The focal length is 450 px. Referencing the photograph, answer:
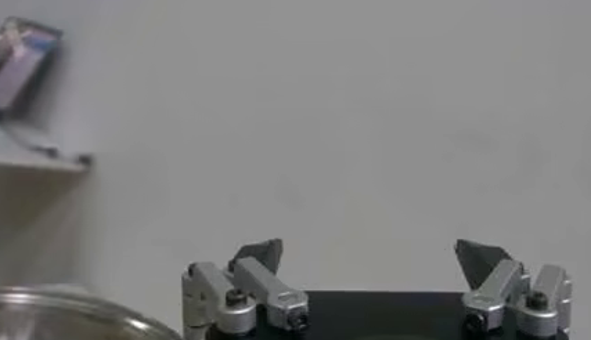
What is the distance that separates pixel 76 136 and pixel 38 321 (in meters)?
0.707

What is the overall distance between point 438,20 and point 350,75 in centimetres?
13.0

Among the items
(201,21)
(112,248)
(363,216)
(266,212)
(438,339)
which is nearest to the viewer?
(438,339)

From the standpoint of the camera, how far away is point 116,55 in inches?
38.79

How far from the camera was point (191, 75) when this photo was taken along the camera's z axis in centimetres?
80.7

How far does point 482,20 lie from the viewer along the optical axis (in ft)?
1.508

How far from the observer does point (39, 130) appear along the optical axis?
1115 millimetres

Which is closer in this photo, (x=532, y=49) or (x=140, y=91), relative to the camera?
(x=532, y=49)

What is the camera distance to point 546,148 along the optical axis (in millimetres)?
401

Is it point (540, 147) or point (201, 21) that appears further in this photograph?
point (201, 21)

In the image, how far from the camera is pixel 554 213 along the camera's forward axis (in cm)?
39.2

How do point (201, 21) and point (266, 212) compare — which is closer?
point (266, 212)

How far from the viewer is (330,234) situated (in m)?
0.570

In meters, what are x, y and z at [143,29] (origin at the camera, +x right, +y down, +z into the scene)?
(-0.302, -0.283, 0.932)

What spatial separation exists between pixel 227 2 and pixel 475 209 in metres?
0.544

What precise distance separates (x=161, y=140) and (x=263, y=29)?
0.289 metres

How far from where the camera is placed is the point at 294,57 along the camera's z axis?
646 mm

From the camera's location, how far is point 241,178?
0.691 meters

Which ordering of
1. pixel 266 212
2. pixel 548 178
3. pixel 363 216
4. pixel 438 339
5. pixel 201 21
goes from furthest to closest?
pixel 201 21 → pixel 266 212 → pixel 363 216 → pixel 548 178 → pixel 438 339

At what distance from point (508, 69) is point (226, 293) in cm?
39.3

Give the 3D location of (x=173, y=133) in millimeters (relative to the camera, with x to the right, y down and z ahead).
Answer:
(-210, -65, 821)

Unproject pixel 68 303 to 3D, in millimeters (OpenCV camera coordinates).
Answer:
(-198, 117, 433)

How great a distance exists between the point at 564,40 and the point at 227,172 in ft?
1.616
